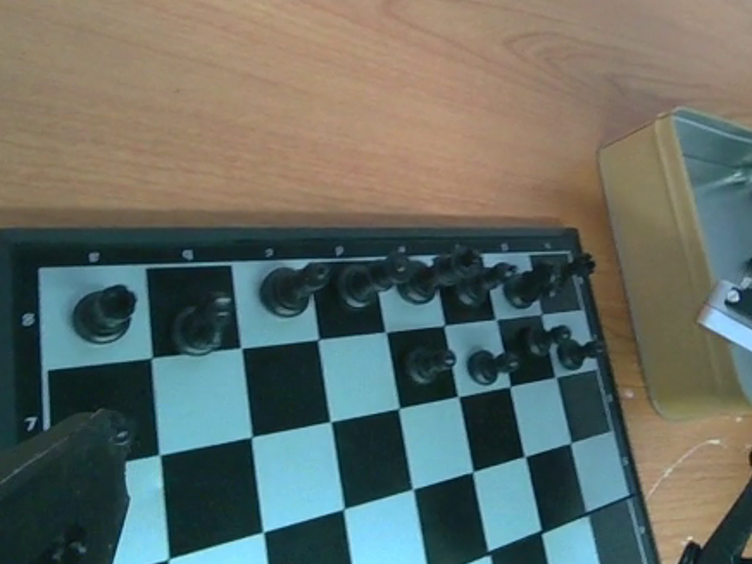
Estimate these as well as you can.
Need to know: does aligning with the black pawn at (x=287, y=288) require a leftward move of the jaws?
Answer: Yes
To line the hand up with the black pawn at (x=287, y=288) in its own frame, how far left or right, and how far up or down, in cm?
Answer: 5.6 left / 5.9 down
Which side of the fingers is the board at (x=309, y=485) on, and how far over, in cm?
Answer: 4.6 left
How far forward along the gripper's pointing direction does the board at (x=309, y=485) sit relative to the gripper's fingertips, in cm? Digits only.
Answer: 10.8
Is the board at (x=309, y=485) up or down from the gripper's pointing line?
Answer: down
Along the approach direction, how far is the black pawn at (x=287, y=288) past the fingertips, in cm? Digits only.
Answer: 14.3
